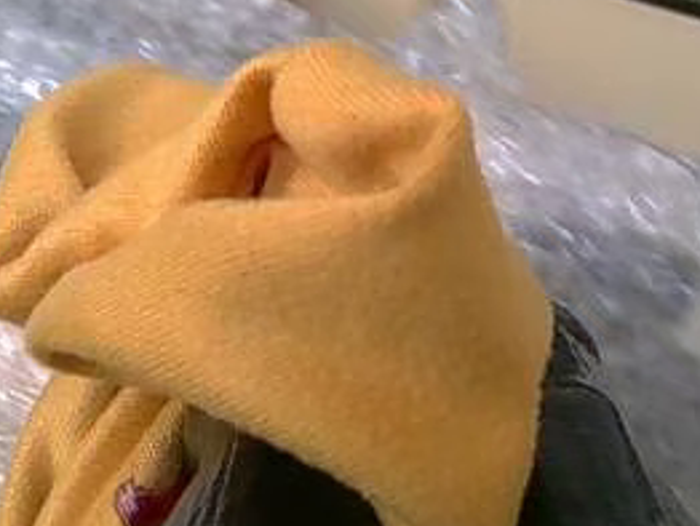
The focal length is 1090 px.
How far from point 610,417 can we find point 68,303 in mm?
36

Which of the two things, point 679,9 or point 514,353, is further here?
point 679,9

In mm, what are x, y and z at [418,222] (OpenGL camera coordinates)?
(4, 2, -65)

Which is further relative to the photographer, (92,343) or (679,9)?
(679,9)

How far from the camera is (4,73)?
0.748 feet

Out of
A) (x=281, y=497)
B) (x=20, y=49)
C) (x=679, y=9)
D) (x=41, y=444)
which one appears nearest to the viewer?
(x=281, y=497)

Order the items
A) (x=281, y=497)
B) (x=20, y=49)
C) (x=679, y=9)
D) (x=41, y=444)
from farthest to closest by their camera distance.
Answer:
(x=679, y=9) → (x=20, y=49) → (x=41, y=444) → (x=281, y=497)

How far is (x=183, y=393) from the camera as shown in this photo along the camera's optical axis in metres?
0.064

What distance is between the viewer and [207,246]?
0.065 metres

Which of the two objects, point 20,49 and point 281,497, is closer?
point 281,497

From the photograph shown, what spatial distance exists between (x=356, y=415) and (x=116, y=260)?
1.9 centimetres

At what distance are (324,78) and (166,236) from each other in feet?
0.055

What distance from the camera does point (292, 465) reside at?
2.53 inches

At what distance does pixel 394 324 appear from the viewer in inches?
2.52

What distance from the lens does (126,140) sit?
89mm

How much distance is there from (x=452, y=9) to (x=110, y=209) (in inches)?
18.69

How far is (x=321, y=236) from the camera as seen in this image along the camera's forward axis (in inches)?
2.50

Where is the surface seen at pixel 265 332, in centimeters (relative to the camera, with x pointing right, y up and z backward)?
(-0.5, -0.4, -6.2)

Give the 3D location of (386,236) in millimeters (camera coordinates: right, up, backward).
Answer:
(2, 2, -64)

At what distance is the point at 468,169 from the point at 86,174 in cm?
3.5

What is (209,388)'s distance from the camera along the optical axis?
6.2 cm

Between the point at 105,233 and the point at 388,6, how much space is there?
1.582 ft

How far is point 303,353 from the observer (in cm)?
6.2
